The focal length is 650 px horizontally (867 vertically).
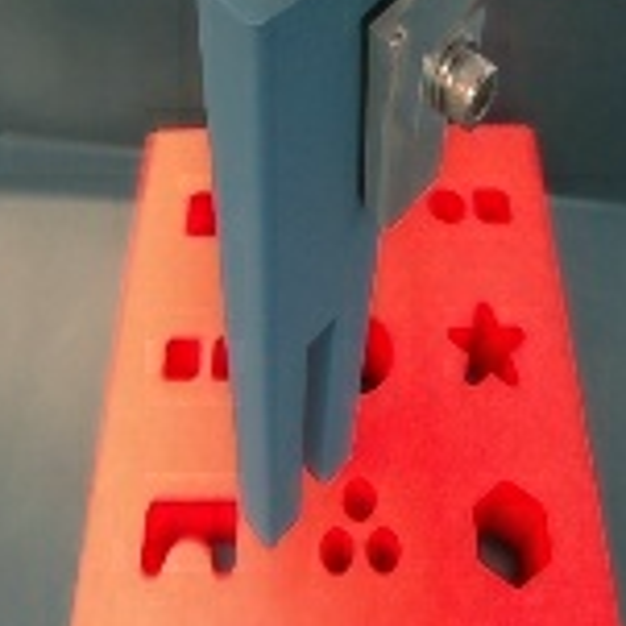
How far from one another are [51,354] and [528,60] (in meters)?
0.31

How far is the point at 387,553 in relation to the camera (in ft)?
0.96

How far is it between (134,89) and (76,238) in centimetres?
8.2

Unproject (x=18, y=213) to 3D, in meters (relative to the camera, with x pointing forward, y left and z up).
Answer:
(0.431, 0.195, 0.050)

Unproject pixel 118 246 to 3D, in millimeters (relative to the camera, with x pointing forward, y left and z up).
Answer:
(417, 125, 32)

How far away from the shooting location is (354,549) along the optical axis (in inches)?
11.22

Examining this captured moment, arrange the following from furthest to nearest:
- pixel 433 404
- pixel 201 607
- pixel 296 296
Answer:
pixel 433 404
pixel 201 607
pixel 296 296

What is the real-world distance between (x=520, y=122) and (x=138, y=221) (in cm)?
23.7

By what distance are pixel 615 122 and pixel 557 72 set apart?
46 millimetres

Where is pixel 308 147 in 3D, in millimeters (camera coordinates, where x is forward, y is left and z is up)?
(126, 1, 25)

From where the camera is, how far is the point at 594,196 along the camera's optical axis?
42.0cm

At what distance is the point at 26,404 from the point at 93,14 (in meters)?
0.18

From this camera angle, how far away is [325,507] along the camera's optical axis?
29.2cm

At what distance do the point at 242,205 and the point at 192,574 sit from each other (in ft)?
0.61

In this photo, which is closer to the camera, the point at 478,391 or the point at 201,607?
the point at 201,607

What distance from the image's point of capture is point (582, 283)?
1.295 feet

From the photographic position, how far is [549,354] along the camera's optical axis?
319mm

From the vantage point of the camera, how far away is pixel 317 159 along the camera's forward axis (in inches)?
5.13

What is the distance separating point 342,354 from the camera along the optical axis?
0.19 metres

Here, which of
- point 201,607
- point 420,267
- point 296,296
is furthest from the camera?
point 420,267

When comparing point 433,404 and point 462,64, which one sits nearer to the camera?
point 462,64

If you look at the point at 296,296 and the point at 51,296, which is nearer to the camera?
the point at 296,296

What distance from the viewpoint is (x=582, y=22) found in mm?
362
